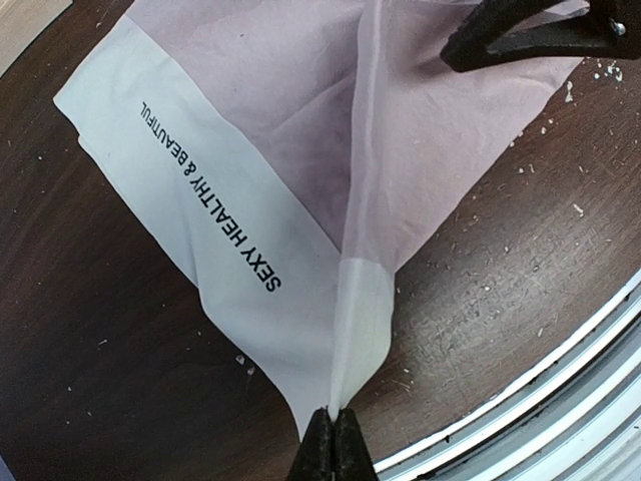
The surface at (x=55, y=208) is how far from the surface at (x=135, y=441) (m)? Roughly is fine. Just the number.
0.16
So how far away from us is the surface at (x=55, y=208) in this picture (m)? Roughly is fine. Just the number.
0.17
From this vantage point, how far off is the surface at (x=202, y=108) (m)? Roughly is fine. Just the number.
0.16
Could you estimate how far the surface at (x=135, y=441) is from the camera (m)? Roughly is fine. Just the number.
0.16
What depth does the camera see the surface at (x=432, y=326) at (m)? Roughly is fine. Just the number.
0.15
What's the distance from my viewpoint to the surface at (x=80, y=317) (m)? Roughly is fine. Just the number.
0.17
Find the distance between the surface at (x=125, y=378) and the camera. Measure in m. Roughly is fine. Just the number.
0.16
